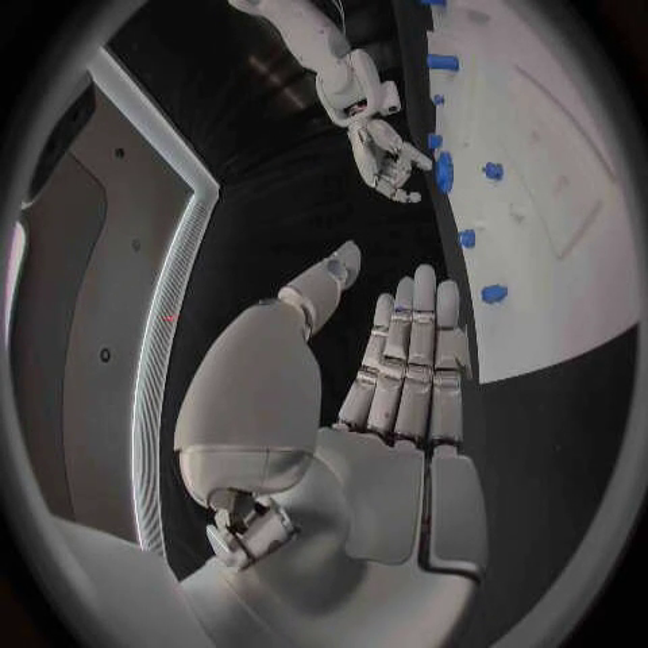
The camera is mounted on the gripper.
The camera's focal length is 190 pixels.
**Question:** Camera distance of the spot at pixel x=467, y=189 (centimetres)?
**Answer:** 19.5 centimetres

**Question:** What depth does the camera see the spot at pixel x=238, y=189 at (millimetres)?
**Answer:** 1363 millimetres

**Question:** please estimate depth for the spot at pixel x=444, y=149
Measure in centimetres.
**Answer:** 24.4 centimetres

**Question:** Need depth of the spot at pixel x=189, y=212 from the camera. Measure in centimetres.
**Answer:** 127.9 centimetres

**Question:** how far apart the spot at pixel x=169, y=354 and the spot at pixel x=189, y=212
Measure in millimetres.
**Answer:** 1021 millimetres

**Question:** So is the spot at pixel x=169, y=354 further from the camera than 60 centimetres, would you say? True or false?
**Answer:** True

